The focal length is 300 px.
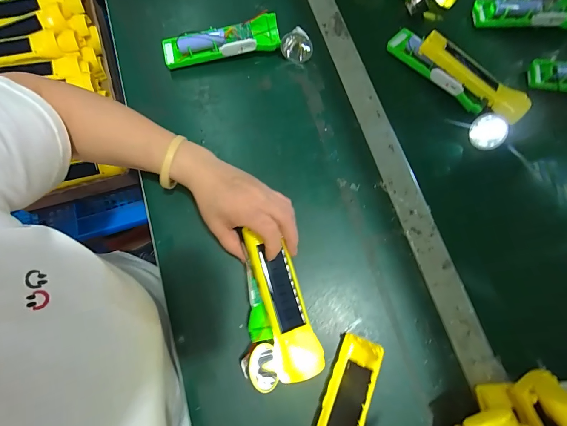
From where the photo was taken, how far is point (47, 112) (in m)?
0.286

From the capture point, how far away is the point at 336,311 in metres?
0.351

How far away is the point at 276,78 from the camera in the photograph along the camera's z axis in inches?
16.93

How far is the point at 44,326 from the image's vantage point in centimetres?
19.1

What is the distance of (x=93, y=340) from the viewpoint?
21.0 centimetres

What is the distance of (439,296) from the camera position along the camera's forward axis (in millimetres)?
353

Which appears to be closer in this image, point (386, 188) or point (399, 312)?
point (399, 312)

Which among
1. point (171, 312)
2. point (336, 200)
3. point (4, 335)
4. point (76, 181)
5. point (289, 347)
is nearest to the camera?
point (4, 335)

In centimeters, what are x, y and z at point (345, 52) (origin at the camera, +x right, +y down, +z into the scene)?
(9.1, -23.5, 44.0)

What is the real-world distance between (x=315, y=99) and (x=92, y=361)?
38.0 cm

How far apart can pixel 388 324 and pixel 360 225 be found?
0.119 m

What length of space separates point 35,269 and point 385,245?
1.105 ft

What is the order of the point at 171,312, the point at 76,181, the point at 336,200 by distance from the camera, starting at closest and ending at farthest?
the point at 171,312
the point at 336,200
the point at 76,181

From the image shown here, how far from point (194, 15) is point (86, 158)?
303 millimetres

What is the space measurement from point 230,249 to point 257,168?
121 mm

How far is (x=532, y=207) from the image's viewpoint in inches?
26.09

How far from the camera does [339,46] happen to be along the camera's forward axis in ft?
1.459

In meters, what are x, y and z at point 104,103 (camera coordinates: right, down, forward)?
(-0.195, -0.119, 0.327)

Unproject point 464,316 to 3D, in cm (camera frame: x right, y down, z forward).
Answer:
(21.1, 12.1, 35.1)

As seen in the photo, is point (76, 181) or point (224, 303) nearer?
point (224, 303)

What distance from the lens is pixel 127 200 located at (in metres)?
0.585

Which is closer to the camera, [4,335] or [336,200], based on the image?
[4,335]

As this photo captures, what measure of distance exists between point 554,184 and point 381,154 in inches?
19.59
